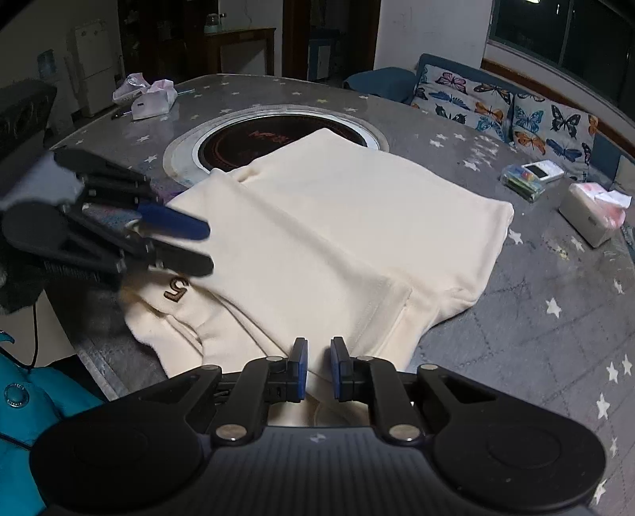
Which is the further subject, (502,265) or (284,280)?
(502,265)

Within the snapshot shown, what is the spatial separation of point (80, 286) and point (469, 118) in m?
1.872

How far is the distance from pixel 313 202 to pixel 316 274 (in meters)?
0.100

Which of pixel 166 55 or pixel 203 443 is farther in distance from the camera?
pixel 166 55

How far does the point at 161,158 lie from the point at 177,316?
28.5 cm

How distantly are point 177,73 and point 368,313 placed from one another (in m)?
3.157

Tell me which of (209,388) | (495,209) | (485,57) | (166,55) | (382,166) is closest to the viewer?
(209,388)

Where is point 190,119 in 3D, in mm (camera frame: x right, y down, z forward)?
(-232, -285, 454)

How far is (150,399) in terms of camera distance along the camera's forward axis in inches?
2.59

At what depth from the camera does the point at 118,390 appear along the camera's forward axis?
0.154 meters

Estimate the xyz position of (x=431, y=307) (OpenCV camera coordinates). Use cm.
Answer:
(7.6, 2.2, 18.6)

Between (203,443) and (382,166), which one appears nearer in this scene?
(203,443)

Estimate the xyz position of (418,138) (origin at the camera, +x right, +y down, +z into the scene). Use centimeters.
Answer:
(16.4, -21.9, 42.1)

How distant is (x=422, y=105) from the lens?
1.438 m

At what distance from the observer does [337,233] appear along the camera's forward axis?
0.813ft

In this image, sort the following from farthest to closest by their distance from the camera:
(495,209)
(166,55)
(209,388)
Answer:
(166,55)
(495,209)
(209,388)

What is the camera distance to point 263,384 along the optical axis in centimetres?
8.3

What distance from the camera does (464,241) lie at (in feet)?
0.813

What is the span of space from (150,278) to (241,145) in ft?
0.884

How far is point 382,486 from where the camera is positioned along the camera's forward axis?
39 mm

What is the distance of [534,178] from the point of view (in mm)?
349

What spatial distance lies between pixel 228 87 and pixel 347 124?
0.392 m

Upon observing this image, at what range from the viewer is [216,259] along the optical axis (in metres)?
0.211
